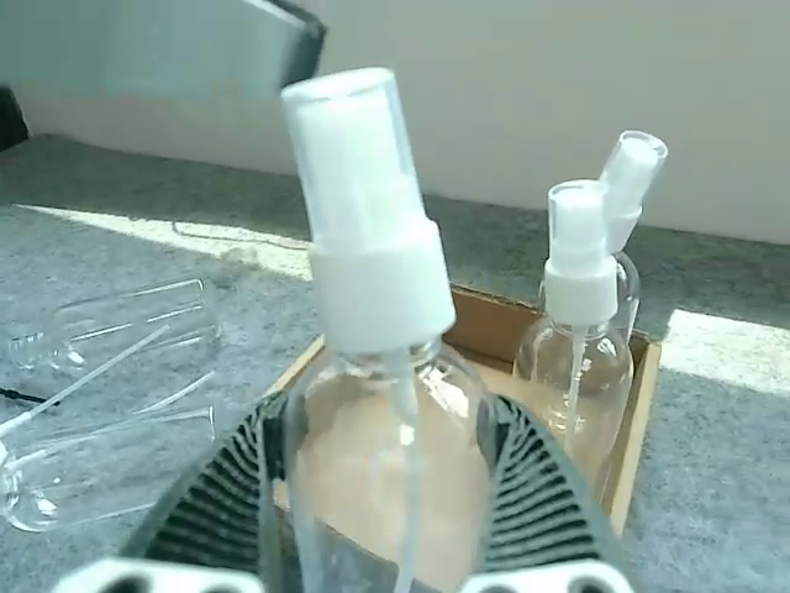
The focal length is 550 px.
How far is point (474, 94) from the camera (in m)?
0.436
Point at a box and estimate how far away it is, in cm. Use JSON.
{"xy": [486, 332], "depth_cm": 30.8}
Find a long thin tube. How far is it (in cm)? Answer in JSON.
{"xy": [26, 416], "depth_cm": 30.1}
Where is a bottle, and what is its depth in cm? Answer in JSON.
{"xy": [572, 357], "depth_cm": 18.9}
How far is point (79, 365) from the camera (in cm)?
33.4
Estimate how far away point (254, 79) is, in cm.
11.6
